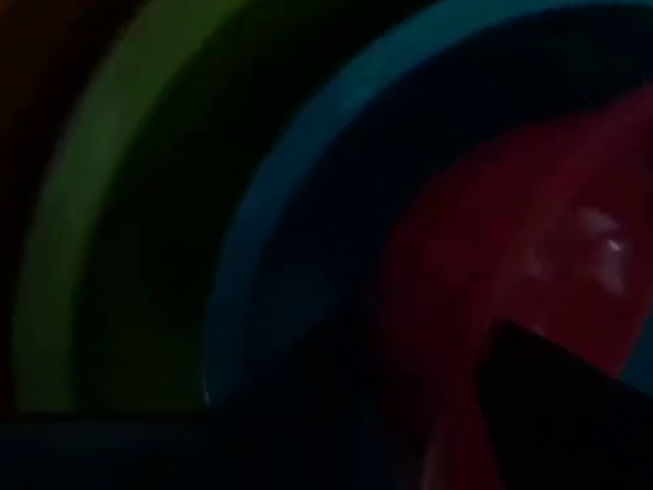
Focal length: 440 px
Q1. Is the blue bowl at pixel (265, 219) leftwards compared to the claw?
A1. yes

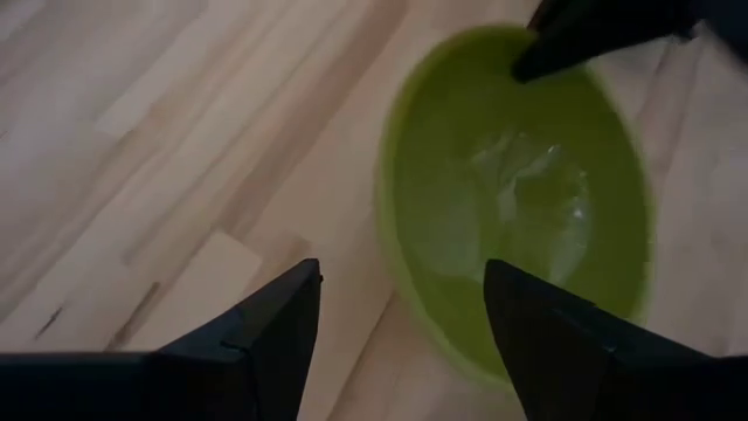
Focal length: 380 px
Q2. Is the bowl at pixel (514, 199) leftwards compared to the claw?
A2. no

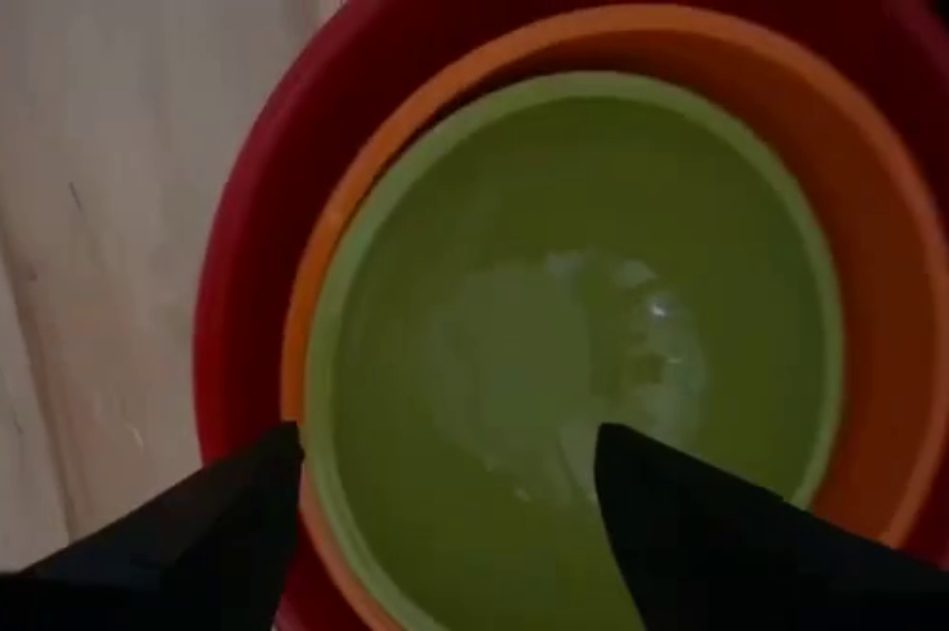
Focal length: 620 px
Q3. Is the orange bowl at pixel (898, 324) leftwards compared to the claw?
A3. no

